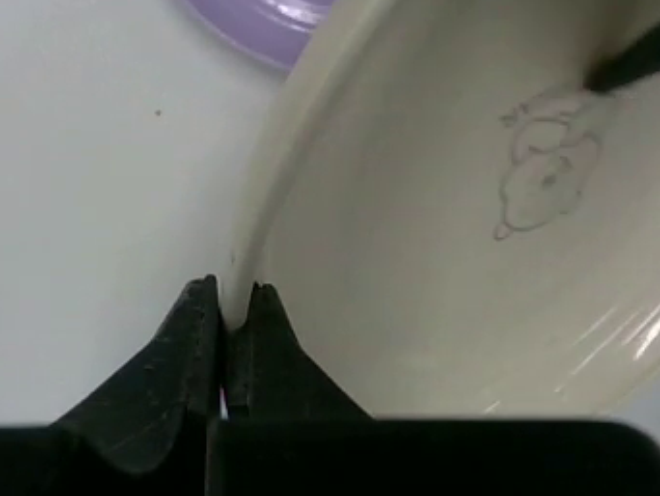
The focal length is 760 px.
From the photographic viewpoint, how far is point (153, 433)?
7.7 cm

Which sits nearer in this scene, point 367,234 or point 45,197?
point 367,234

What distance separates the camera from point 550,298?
0.680 ft

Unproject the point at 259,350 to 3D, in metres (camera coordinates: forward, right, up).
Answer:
(0.107, -0.010, -0.014)

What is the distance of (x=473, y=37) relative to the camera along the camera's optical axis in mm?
145

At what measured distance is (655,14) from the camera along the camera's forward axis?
0.548 feet

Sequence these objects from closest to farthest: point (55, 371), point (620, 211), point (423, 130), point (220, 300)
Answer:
point (220, 300) < point (423, 130) < point (620, 211) < point (55, 371)

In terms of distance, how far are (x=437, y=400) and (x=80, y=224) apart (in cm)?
23.9

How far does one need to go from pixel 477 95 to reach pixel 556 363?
93mm

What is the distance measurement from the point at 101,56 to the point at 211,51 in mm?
53

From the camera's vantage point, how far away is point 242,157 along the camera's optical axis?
36.7 cm

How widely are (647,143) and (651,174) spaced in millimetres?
11

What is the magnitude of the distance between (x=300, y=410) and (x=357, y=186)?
7.2 cm

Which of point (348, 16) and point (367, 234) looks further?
point (367, 234)

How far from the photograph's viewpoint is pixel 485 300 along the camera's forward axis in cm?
19.6

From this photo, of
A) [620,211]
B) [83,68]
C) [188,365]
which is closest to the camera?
[188,365]

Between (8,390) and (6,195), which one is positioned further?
(8,390)

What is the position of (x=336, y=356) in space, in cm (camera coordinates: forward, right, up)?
(17.2, 0.1, -2.4)

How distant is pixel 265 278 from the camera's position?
143 millimetres

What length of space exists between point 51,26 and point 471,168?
25.8cm

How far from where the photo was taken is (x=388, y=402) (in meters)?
0.191

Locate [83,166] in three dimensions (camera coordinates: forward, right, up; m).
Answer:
(0.367, -0.123, 0.040)

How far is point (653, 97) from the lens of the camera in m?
0.183
